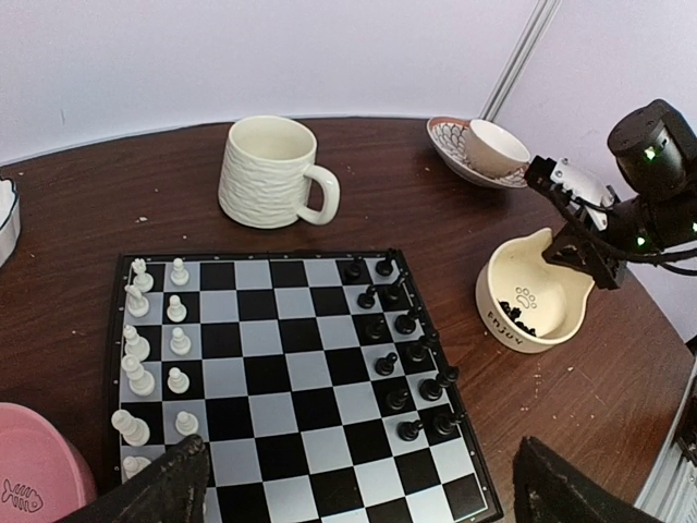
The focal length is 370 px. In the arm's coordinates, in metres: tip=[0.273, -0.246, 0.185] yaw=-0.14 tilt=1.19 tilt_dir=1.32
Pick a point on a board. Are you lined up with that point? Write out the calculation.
Board: pixel (286, 394)
Spot straight below the gripper: (294, 508)
Error right in the picture ≈ -0.013 m
Error up in the picture ≈ 0.082 m
Picture right, in the arm's axes = (cos(yaw), sin(yaw)) = (cos(-0.14), sin(-0.14)) = (0.990, -0.140)
Picture up, in the arm's axes = (-sin(yaw), cos(yaw)) = (0.140, 0.990)
Move = error right × picture right + error up × picture up = -0.013 × (0.990, -0.140) + 0.082 × (0.140, 0.990) = (-0.001, 0.083) m
New position = tip + move = (0.273, -0.246) + (-0.001, 0.083) = (0.272, -0.163) m
Length of the move = √((-0.001)² + 0.083²) = 0.083 m
Lined up (within 0.02 m)? 0.083 ≥ 0.02, so no
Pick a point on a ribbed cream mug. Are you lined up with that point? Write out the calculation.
Ribbed cream mug: pixel (269, 169)
Spot straight below the gripper: (294, 508)
Error right in the picture ≈ -0.064 m
Error up in the picture ≈ 0.260 m
Picture right, in the arm's axes = (cos(yaw), sin(yaw)) = (cos(-0.14), sin(-0.14)) = (0.990, -0.140)
Picture up, in the arm's axes = (-sin(yaw), cos(yaw)) = (0.140, 0.990)
Move = error right × picture right + error up × picture up = -0.064 × (0.990, -0.140) + 0.260 × (0.140, 0.990) = (-0.027, 0.266) m
New position = tip + move = (0.273, -0.246) + (-0.027, 0.266) = (0.246, 0.020) m
Length of the move = √((-0.027)² + 0.266²) = 0.267 m
Lined up (within 0.02 m)? 0.267 ≥ 0.02, so no
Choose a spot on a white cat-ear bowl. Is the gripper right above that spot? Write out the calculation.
White cat-ear bowl: pixel (550, 293)
Spot straight below the gripper: (294, 508)
Error right in the picture ≈ 0.270 m
Error up in the picture ≈ 0.227 m
Picture right, in the arm's axes = (cos(yaw), sin(yaw)) = (cos(-0.14), sin(-0.14)) = (0.990, -0.140)
Picture up, in the arm's axes = (-sin(yaw), cos(yaw)) = (0.140, 0.990)
Move = error right × picture right + error up × picture up = 0.270 × (0.990, -0.140) + 0.227 × (0.140, 0.990) = (0.299, 0.187) m
New position = tip + move = (0.273, -0.246) + (0.299, 0.187) = (0.572, -0.059) m
Length of the move = √(0.299² + 0.187²) = 0.353 m
Lined up (within 0.02 m)? 0.353 ≥ 0.02, so no
